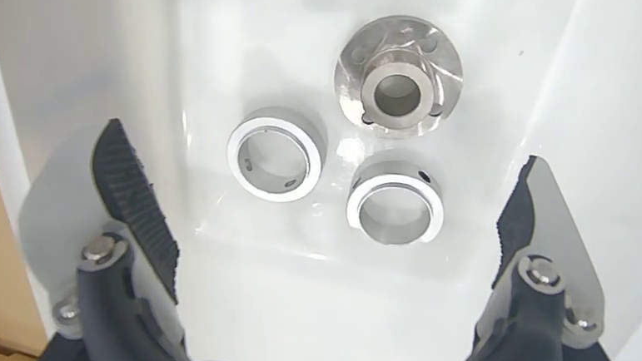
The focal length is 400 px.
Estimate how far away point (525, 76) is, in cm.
17.3
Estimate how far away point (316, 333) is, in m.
0.27
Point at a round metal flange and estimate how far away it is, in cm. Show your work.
Position in the image: (398, 76)
Edge pixels: (344, 48), (454, 105)
Apparent size = √((454 - 344)² + (105 - 48)²) = 124 px
True size ≈ 5.3 cm
Depth = focal length · true size / apparent size = 400 · 5.3 / 124 = 17.1 cm
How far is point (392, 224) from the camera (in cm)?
21.8
